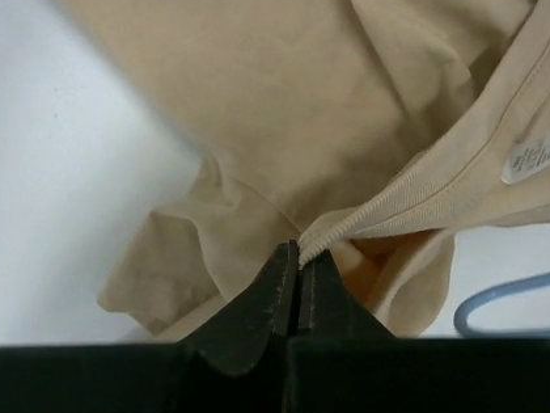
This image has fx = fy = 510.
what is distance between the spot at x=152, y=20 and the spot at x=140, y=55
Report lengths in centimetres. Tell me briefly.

That's roughly 1.5 cm.

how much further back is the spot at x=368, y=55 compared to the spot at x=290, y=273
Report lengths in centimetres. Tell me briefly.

Estimated 10.3 cm.

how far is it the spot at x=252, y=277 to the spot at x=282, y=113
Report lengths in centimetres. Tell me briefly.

7.2 cm

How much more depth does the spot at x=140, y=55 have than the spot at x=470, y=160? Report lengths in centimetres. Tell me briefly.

Just about 4.2 cm.

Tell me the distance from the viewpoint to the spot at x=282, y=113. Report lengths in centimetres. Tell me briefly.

It's 22.7 cm away.

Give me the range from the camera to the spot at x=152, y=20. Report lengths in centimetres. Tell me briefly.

Close to 20.9 cm.

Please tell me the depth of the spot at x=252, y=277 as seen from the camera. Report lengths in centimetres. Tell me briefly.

Close to 22.2 cm.

